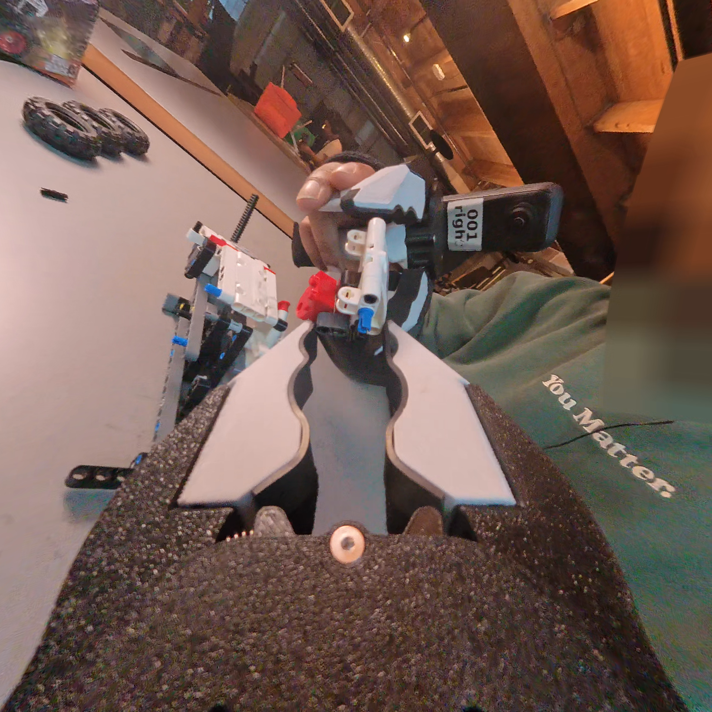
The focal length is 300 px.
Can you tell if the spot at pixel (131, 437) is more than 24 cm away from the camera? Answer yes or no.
No.
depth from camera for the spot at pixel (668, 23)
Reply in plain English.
Roughly 203.5 cm.
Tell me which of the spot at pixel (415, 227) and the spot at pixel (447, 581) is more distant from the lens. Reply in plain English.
The spot at pixel (415, 227), by depth.
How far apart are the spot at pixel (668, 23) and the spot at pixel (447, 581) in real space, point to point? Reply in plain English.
Just about 370.5 cm.
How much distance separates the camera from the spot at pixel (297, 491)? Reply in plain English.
Roughly 7.2 cm from the viewpoint.
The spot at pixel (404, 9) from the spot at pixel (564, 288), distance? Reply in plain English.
I get 629.5 cm.
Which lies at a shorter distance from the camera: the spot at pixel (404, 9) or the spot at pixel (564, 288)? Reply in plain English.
That's the spot at pixel (564, 288).
